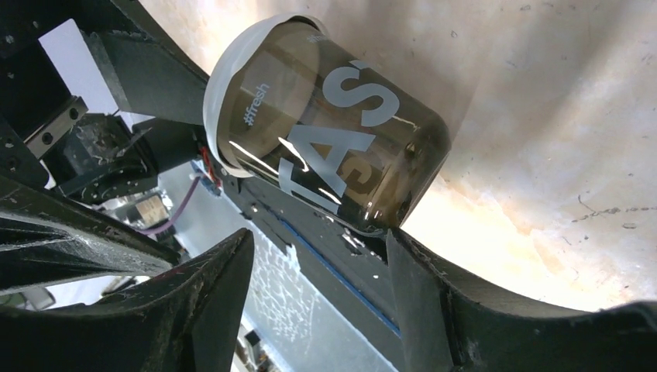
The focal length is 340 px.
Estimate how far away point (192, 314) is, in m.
0.080
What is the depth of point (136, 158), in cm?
35.2
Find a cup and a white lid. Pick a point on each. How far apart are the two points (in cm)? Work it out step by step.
Cup: pixel (315, 127), depth ≈ 13.4 cm
White lid: pixel (245, 44), depth ≈ 14.1 cm
Difference in the image plane ≈ 4.7 cm
Depth difference = 14.1 − 13.4 = 0.7 cm
Distance = √(difference in the image plane² + depth difference²) = √(4.7² + 0.7²) = 4.8 cm
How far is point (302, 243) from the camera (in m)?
0.338
